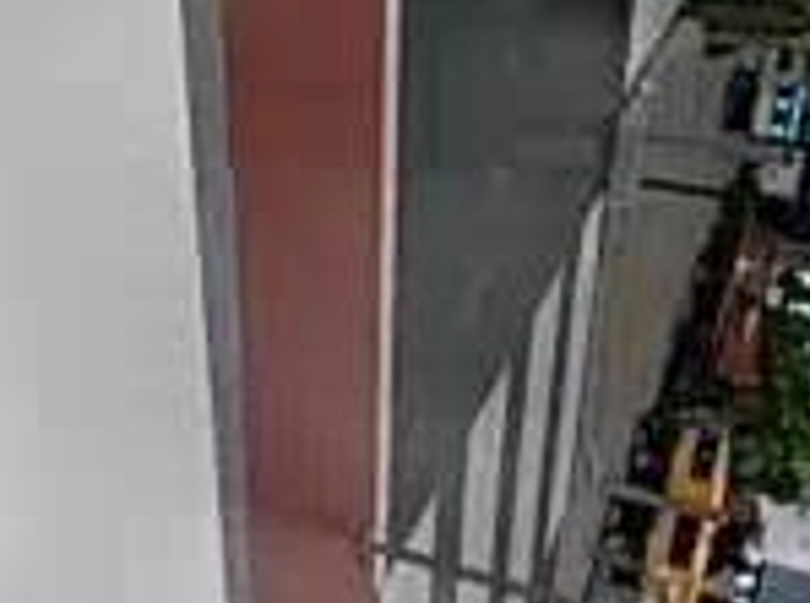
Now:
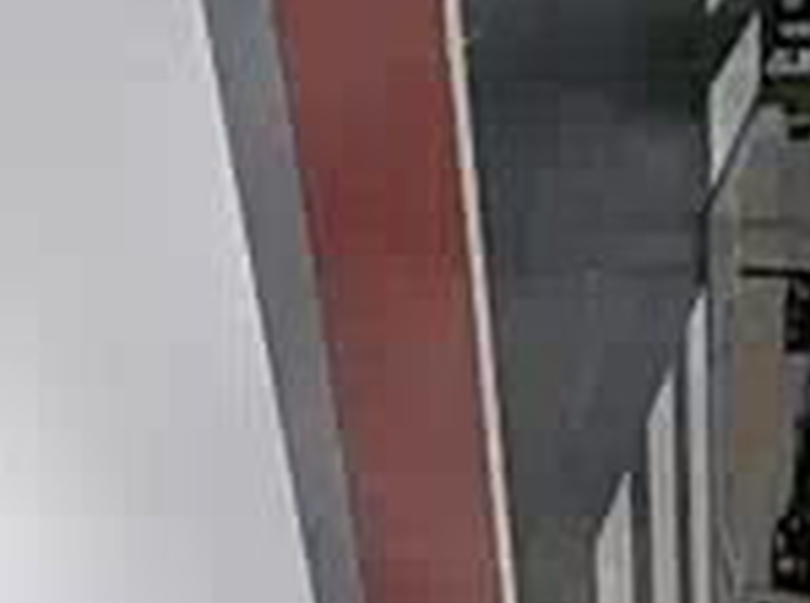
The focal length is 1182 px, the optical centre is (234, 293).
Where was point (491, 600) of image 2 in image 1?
[367, 477]
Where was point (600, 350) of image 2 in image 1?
[497, 247]
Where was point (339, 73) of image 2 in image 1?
out of view
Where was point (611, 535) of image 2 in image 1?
[486, 421]
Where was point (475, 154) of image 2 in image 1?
[400, 45]
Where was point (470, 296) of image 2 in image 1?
[379, 185]
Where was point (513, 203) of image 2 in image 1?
[432, 97]
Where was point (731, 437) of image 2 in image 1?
[608, 338]
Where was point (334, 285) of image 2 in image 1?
[248, 165]
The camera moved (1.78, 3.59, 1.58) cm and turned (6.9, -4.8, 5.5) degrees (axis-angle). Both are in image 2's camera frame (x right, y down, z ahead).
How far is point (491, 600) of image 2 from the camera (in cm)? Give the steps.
In image 1: (367, 477)
Lens distortion: small
Corrected for the turn = (367, 477) rotated by (-6.9, 4.8, -5.5) degrees = (498, 611)
Parallax in y = 611 - 600 = 11 px
Pixels from centre = 611 - 293 = 318 px
Depth = (focal length * move down - pixels from centre * move ahead) / parallax = (1182 * 3.59 - 318 * 1.58) / 11 = (4243.38 - 502.44) / 11 = 3740.94 / 11 = 340.1 cm
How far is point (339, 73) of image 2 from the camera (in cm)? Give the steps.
In image 1: out of view, so can't triangulate
Estimated depth ~ 237.0 cm
